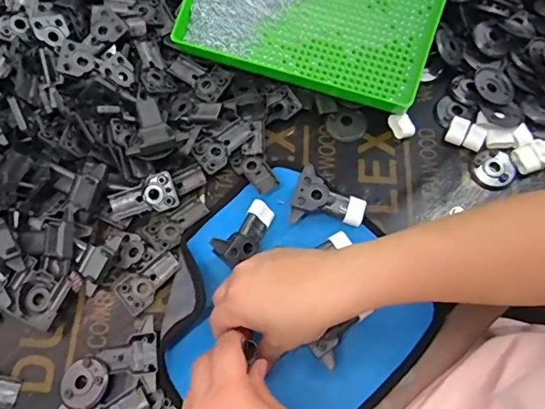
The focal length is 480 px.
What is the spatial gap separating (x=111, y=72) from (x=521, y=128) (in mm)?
394

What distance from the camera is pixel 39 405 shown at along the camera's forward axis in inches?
15.58

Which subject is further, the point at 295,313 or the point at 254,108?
the point at 254,108

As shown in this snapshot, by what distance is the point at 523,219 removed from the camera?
33.1 centimetres

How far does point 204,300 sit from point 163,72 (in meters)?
0.23

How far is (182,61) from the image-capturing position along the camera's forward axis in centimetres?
48.3

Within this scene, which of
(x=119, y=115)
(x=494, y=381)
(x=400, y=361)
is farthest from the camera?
(x=119, y=115)

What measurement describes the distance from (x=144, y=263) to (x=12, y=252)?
0.11 metres

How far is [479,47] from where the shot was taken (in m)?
0.49

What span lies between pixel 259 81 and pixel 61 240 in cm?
24.3

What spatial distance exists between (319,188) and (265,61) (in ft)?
0.49

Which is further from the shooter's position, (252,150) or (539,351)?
(252,150)

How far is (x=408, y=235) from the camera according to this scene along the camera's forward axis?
0.34 metres

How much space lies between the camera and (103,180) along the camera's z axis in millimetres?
447

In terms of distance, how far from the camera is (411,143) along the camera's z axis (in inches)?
18.72

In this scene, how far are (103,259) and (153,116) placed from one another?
0.458ft

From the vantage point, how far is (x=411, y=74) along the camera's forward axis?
0.47 m

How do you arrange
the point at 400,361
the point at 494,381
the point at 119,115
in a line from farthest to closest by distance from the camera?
the point at 119,115 > the point at 400,361 > the point at 494,381

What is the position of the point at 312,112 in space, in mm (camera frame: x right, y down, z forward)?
(40, -92, 482)

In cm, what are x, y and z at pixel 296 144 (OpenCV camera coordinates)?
(2.4, -6.0, 47.7)

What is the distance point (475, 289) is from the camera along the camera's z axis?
340mm

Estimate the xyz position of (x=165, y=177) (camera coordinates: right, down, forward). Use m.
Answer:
(-0.099, -0.025, 0.442)

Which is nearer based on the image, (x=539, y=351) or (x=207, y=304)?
(x=539, y=351)
